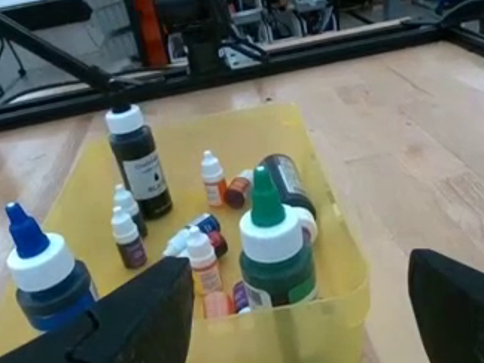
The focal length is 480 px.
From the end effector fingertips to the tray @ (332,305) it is 9.9 cm.
